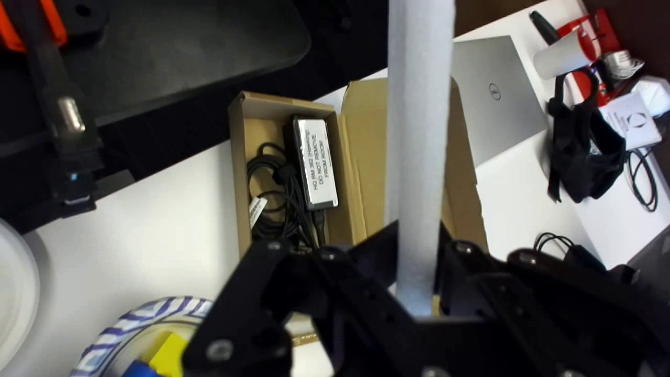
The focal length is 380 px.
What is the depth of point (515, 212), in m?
0.759
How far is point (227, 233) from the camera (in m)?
0.405
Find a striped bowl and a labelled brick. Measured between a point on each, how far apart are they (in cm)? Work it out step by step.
Striped bowl: at (138, 319), depth ≈ 31.0 cm
Labelled brick: at (316, 162), depth ≈ 44.6 cm
Offset across the image ≈ 19.2 cm
Depth offset = 44.6 - 31.0 = 13.6 cm
Straight-line distance = √(offset across the image² + depth offset²) = √(19.2² + 13.6²) = 23.5 cm
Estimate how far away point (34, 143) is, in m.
0.215
